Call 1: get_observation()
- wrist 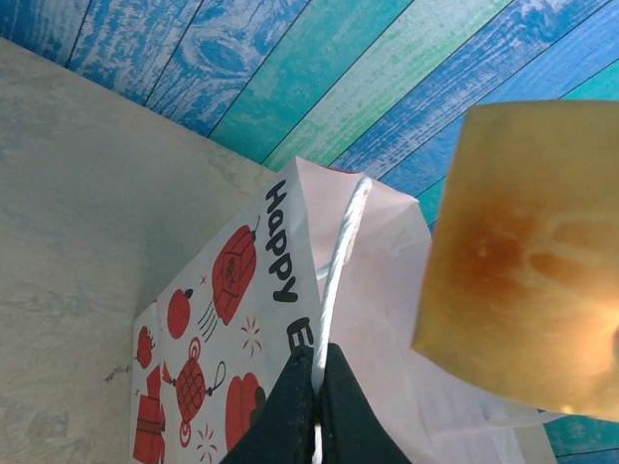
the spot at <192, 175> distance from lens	50.5 cm
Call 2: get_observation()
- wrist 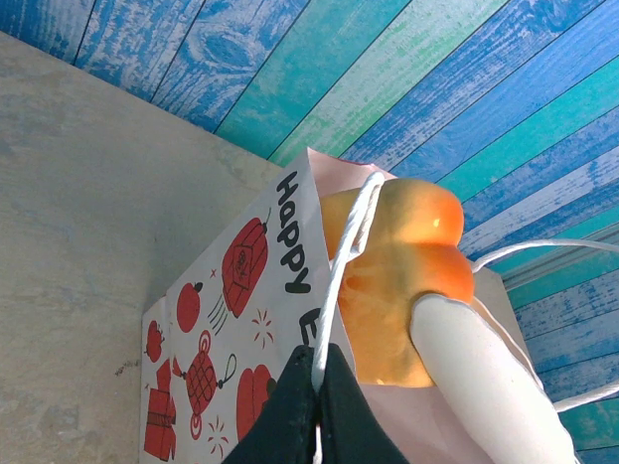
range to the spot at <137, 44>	46.4 cm
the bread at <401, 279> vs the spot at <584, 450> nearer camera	the bread at <401, 279>
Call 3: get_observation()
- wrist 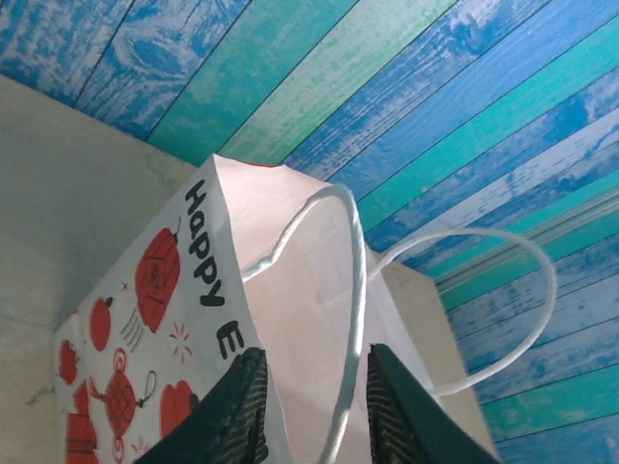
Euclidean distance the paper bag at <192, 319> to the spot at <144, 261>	6.7 cm
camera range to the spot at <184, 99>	51.7 cm
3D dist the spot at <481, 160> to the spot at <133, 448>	69.6 cm
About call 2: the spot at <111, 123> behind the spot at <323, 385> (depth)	38.1 cm
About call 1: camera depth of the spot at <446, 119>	59.0 cm
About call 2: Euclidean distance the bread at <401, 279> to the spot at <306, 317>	4.3 cm
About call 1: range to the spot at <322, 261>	18.1 cm
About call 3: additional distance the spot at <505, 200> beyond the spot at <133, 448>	60.5 cm
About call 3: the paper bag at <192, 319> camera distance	19.2 cm
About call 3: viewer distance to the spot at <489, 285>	99.8 cm
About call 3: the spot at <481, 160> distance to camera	71.4 cm
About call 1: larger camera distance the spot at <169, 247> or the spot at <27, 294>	the spot at <169, 247>
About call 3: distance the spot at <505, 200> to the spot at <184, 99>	67.6 cm
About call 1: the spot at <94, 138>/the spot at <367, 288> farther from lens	the spot at <94, 138>
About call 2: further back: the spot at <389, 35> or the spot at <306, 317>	the spot at <389, 35>
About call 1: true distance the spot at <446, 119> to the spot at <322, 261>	49.4 cm
